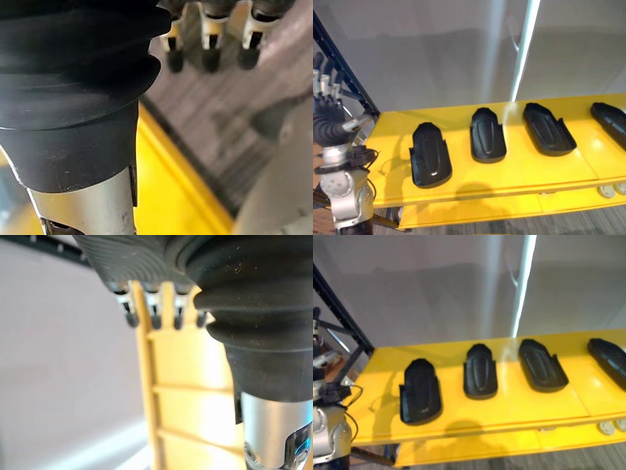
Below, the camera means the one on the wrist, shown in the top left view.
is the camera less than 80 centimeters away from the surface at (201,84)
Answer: Yep.
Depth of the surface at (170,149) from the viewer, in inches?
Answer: 21.4
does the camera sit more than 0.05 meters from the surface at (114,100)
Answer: Yep.
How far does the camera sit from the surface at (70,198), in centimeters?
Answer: 7.6
